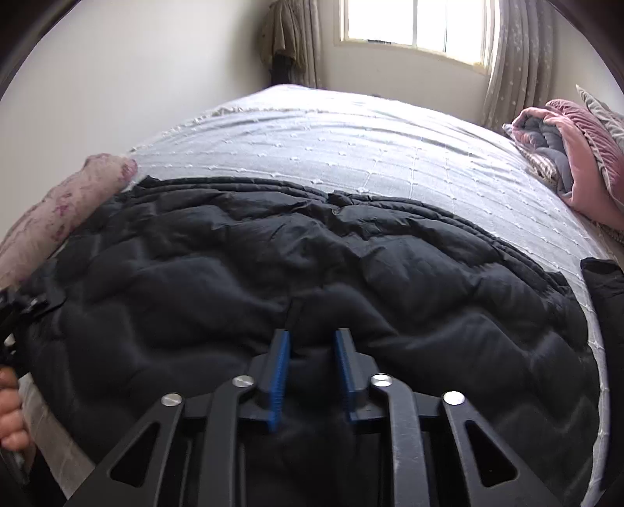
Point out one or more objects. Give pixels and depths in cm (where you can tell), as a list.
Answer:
- grey bed [351,140]: 50.2 cm
- floral pink bolster [58,206]
- window [413,23]

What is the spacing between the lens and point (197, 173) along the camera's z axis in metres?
0.40

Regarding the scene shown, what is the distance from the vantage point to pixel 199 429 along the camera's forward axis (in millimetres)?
60

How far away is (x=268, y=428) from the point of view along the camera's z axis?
0.06 metres

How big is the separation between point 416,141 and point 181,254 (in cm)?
62.7

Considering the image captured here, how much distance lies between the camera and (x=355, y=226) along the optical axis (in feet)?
0.66

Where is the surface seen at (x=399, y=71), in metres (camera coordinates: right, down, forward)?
(0.805, -1.857, 1.560)

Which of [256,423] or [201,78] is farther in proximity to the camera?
[201,78]

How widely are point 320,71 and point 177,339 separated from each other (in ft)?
8.44

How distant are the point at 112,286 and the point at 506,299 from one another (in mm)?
315

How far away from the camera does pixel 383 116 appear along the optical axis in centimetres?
71.5

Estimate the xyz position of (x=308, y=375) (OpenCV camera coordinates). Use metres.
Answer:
(-0.003, 0.057, 0.121)

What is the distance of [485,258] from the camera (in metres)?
0.18

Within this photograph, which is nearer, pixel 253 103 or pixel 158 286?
pixel 158 286

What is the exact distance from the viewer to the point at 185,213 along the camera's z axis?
20.1cm

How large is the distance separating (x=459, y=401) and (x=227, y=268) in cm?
15.8

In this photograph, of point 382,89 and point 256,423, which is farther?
point 382,89

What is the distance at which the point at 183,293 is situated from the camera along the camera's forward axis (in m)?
0.14
